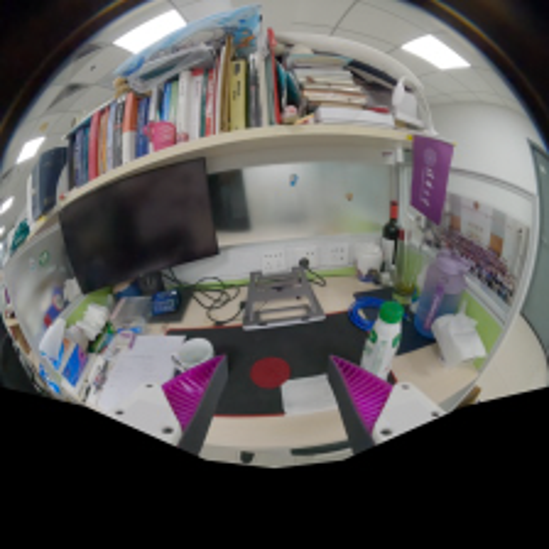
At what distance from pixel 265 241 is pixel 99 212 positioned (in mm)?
589

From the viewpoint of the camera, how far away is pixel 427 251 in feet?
1.787

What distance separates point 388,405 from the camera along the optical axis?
7.3 cm

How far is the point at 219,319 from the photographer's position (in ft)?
2.066

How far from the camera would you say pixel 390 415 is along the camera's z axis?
6.5cm

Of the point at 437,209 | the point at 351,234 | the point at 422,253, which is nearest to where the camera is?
the point at 437,209

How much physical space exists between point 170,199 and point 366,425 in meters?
0.667

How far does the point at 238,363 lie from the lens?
0.471m

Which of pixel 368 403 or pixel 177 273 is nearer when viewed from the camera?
pixel 368 403

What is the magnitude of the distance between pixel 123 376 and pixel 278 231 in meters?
0.675

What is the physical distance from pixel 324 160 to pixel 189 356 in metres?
0.685

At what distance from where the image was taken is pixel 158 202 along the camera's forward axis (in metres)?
0.543

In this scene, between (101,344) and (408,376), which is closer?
(408,376)

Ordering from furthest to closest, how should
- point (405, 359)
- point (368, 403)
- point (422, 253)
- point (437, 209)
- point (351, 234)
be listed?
point (351, 234) → point (422, 253) → point (405, 359) → point (437, 209) → point (368, 403)

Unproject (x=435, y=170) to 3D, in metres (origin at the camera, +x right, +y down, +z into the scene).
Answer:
(0.354, -0.229, 0.329)

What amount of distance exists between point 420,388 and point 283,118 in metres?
0.716

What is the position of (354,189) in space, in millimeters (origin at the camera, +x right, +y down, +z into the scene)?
(275, -293, 678)

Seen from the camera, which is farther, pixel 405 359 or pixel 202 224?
pixel 202 224

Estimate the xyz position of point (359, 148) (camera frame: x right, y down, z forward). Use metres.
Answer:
(0.281, -0.422, 0.592)

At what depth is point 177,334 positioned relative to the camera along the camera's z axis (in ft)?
1.888

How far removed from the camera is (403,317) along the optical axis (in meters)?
0.540

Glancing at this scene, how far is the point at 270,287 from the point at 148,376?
454 millimetres

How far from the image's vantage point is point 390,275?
63.9 centimetres
